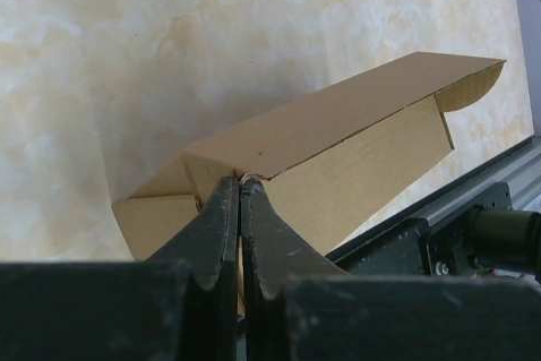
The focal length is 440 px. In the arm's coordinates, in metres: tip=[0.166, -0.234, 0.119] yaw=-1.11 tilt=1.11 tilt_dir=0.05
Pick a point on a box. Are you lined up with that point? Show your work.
Box: pixel (384, 112)
Where the gripper would land if lowered vertically: (185, 185)
Error right in the image ~ 0.070 m
Error up in the image ~ 0.030 m
Image right, in the arm's axes = (cos(yaw), sin(yaw)) = (cos(-1.11), sin(-1.11)) = (0.445, -0.896)
Image up, in the arm's axes = (-sin(yaw), cos(yaw)) = (0.896, 0.445)
Move = error right * image right + error up * image up = 0.070 * (0.445, -0.896) + 0.030 * (0.896, 0.445) = (0.058, -0.049) m
Target = tip + move = (0.166, -0.234) + (0.058, -0.049) = (0.224, -0.283) m
Distance to move = sqrt(0.058**2 + (-0.049)**2) = 0.076 m
Lined up (within 0.02 m)? 0.076 >= 0.02, so no
